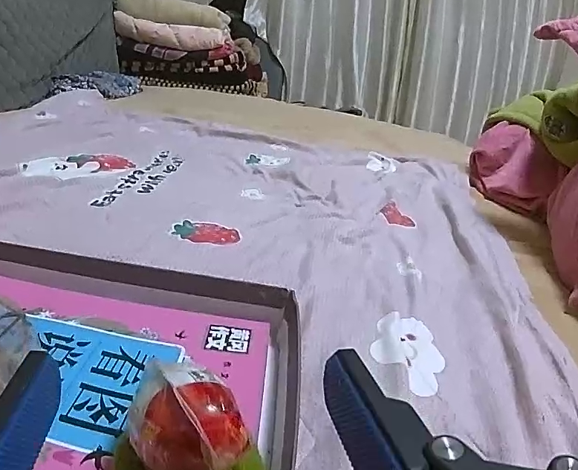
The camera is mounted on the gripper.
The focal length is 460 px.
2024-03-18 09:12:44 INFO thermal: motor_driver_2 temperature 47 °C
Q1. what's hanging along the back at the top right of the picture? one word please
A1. curtain

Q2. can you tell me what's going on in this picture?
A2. a gripper is reaching over a bed with a pale strawberry-print sheet, where a shallow box with a pink and blue bottom sits near a shiny red thing in clear plastic.

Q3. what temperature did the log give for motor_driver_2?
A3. it logged 47 °C for motor_driver_2.

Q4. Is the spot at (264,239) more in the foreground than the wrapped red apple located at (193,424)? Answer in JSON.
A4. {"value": false}

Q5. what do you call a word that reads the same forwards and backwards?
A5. it's called a palindrome.

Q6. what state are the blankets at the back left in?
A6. folded and stacked up

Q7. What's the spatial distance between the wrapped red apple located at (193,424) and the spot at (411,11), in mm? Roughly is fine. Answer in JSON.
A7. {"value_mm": 2859}

